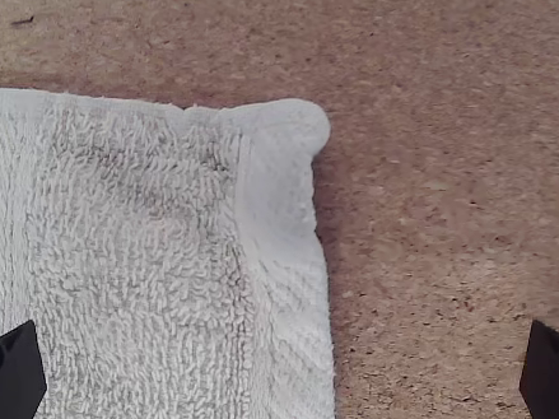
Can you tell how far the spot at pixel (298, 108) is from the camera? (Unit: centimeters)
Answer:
The depth is 13.3 cm.
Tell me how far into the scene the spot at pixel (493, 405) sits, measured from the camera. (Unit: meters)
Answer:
About 0.125 m from the camera.
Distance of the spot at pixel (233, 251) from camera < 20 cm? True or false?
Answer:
true
